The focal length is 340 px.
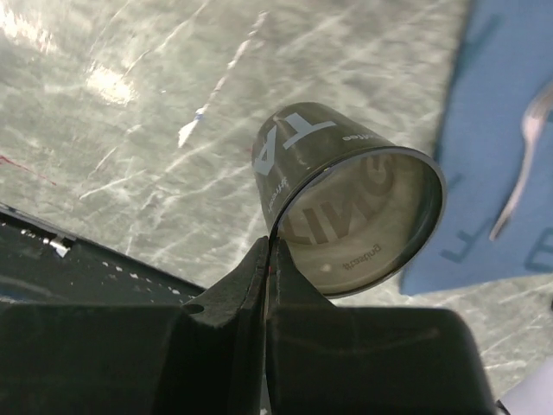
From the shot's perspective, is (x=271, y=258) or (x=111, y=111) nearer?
(x=271, y=258)

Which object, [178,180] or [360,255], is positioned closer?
[360,255]

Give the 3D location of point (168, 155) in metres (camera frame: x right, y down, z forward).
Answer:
(-0.083, -0.037, 0.247)

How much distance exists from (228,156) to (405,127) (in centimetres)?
14.5

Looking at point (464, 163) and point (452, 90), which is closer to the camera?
point (452, 90)

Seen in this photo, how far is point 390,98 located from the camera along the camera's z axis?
261 millimetres

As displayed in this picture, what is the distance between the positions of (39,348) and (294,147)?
0.440 ft

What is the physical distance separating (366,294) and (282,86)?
22.8cm

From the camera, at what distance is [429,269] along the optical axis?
1.124ft

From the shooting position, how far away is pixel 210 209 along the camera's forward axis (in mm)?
273

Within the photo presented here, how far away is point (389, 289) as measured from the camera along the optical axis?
357mm

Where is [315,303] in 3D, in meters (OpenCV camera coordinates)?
(0.008, 0.023, 0.080)

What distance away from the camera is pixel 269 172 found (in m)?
0.163

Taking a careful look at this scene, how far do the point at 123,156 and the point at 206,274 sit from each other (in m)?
0.122

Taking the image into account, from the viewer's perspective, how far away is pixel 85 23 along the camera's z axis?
0.201m

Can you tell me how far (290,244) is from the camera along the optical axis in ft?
0.595

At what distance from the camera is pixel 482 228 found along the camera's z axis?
0.337 meters

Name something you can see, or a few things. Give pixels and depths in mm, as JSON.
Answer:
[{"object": "cup", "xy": [346, 199], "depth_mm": 187}]
